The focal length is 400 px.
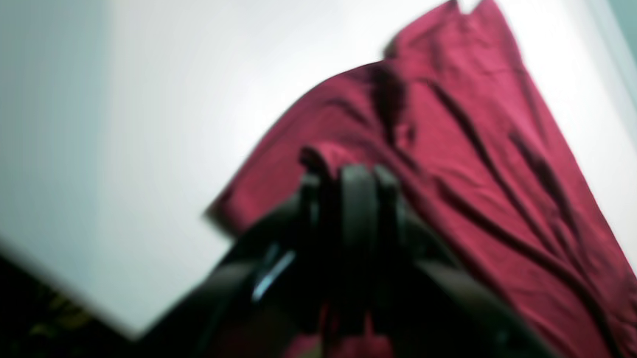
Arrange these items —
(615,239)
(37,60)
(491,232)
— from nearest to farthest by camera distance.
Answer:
(37,60) < (491,232) < (615,239)

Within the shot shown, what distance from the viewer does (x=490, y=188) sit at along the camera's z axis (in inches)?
17.38

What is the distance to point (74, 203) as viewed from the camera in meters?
0.24

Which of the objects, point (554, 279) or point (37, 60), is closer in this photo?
point (37, 60)

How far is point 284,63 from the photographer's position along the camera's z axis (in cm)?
33.1

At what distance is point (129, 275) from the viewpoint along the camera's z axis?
9.81 inches

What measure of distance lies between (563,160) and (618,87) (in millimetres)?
249

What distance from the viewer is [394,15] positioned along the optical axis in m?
0.40

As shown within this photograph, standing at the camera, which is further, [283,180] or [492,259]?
[492,259]

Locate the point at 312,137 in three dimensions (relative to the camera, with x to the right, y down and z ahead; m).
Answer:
(-0.005, -0.033, 0.332)

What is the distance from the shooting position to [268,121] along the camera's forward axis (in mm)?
315

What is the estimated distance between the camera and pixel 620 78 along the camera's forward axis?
654mm

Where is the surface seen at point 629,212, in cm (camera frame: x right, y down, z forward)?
(50.7, 5.4, 62.1)

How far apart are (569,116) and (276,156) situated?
0.45 m

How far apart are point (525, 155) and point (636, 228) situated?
339 mm

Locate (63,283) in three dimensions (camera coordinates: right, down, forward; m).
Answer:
(-0.145, 0.061, 0.232)

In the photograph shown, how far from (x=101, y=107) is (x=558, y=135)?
0.52 metres

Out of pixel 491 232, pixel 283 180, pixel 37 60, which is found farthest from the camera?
pixel 491 232

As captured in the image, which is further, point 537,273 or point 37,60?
point 537,273

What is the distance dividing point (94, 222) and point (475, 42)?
0.41 meters

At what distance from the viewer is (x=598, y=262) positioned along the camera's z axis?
53.7 centimetres

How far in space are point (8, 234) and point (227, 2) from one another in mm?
211

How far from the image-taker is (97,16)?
0.878 feet
